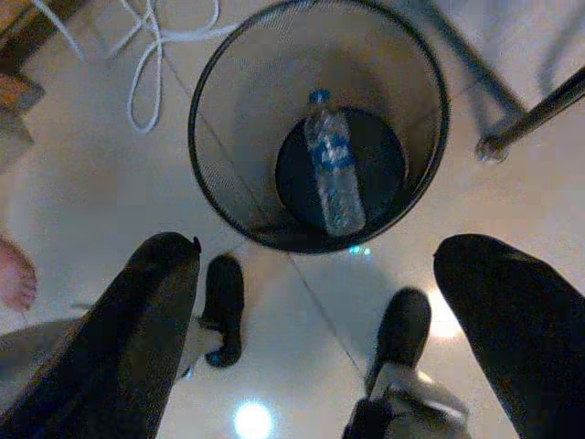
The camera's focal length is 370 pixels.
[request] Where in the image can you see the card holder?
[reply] Card holder not visible.
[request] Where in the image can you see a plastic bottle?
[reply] [334, 173]
